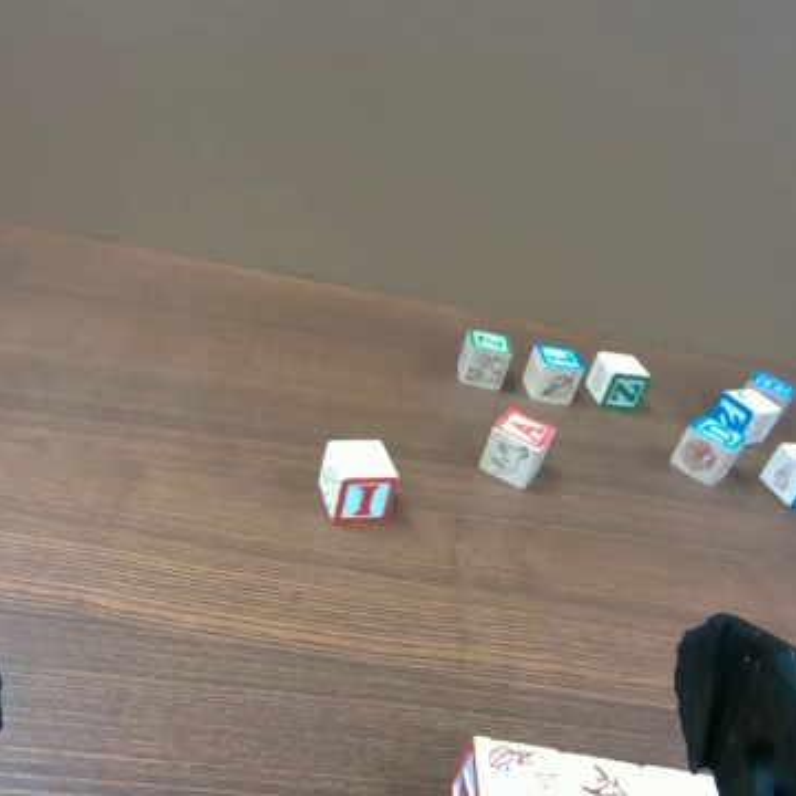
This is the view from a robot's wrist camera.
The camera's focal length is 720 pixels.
Q1. how far the cream cube at pixel 518,443 from gripper fingers
Answer in m. Round it.
A1. 0.33

Q2. how far away is the red-numbered cube at pixel 357,472 from the camera in this shot
Answer in m. Round it.
A2. 0.35

Q3. Check whether the end effector's approach axis comes within 0.05m of the red-numbered cube at pixel 357,472. Write 1 for yes and 0 for no.
A3. 0

